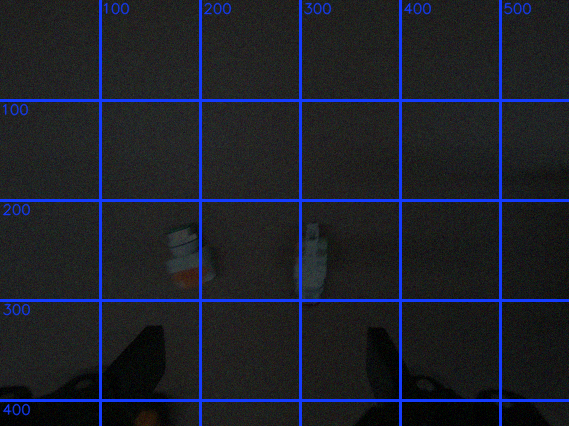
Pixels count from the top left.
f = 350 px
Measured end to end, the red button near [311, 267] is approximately 8.3 cm.
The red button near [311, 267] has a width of 3.1 cm.
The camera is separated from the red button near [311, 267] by 33.1 cm.
